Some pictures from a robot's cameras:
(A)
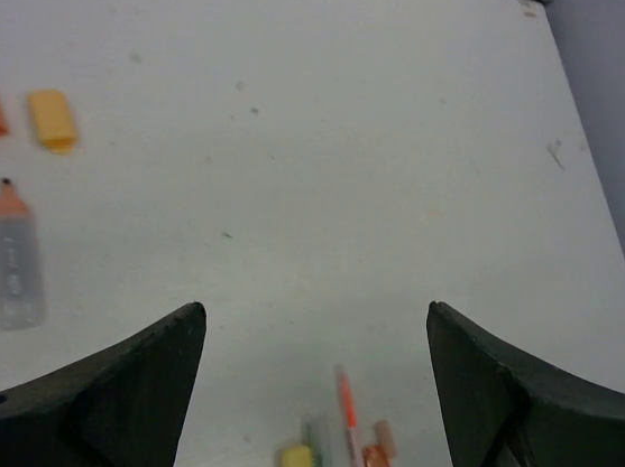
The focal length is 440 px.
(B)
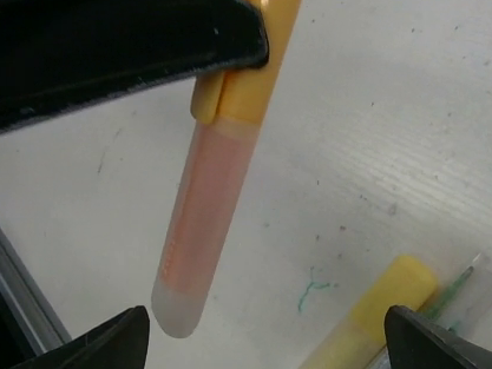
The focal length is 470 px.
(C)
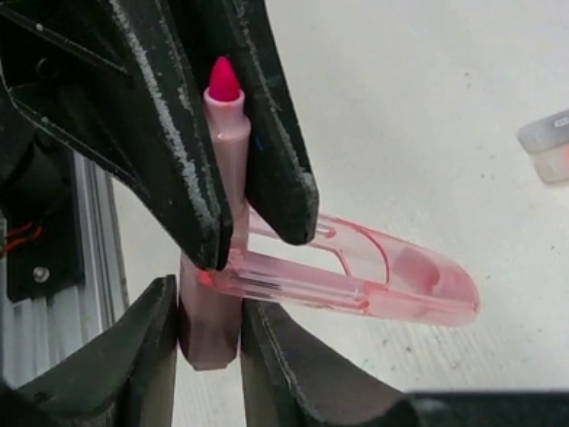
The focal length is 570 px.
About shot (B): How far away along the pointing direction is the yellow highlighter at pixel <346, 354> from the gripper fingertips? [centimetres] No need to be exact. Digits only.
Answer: 2
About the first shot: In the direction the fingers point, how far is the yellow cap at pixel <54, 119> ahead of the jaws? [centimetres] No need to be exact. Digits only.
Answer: 20
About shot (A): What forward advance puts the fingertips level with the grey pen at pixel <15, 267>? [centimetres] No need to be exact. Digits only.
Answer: 10
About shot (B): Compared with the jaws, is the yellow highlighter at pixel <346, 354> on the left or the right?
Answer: right
